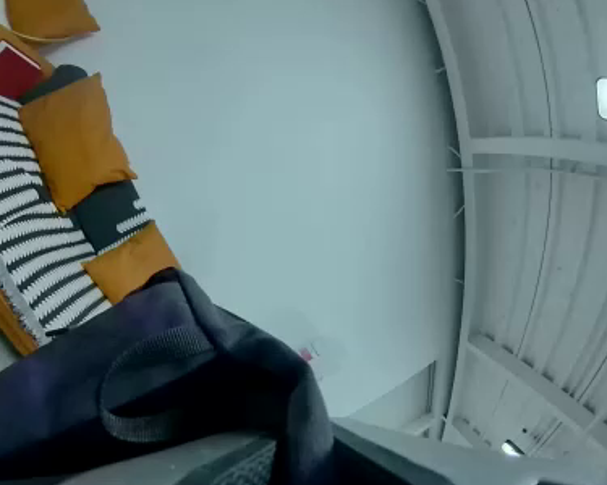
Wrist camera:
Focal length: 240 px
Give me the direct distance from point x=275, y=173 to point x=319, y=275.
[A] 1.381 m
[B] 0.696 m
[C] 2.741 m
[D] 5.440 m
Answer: B
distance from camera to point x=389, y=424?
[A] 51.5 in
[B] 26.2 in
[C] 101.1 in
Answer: C
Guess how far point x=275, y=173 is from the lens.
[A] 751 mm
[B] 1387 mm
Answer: B
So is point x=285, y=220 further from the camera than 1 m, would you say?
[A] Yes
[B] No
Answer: A
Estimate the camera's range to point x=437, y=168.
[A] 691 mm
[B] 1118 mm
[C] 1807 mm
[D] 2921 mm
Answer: C
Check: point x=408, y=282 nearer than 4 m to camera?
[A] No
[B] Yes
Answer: B
